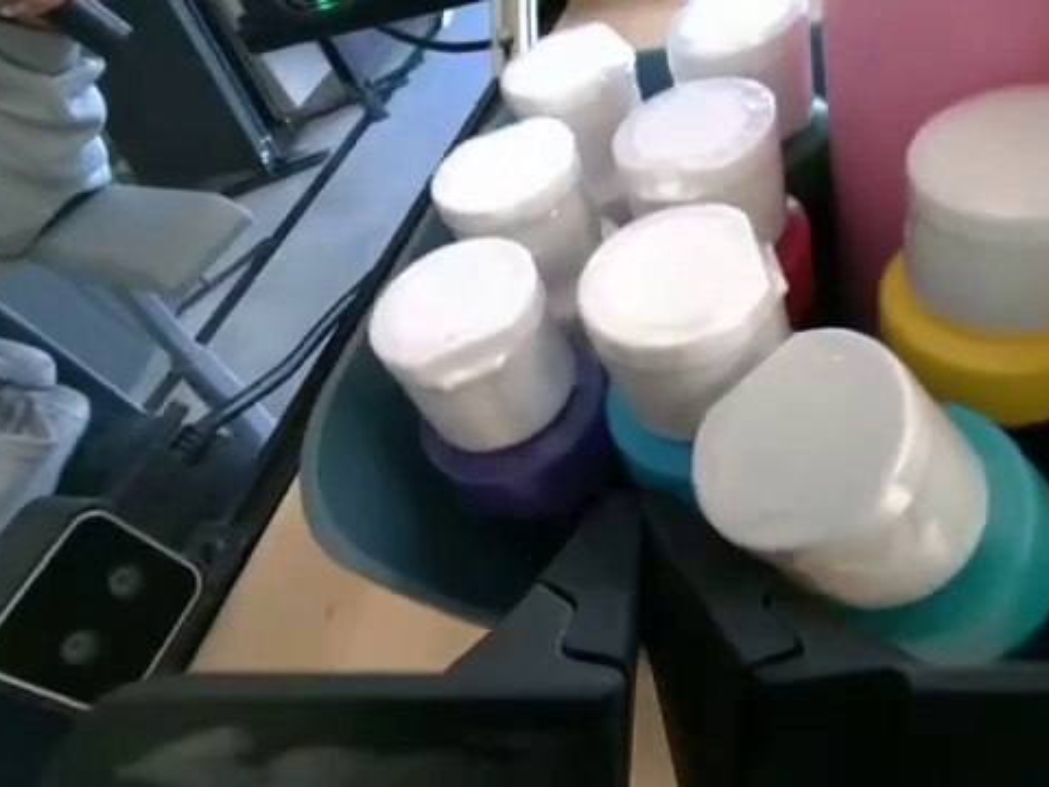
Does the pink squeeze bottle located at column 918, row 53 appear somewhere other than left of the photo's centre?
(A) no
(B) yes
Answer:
B
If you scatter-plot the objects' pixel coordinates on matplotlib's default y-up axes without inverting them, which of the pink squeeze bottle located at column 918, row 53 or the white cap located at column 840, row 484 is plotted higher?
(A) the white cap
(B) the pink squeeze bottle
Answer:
A
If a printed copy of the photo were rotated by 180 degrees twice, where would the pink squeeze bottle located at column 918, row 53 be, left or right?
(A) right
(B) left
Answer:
A
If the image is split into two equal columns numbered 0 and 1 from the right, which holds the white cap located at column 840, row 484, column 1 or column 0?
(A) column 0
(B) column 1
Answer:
A
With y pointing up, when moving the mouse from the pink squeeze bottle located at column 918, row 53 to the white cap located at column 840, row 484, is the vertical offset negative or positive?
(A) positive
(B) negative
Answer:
B
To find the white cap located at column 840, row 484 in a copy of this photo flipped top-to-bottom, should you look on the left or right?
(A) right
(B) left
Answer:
A
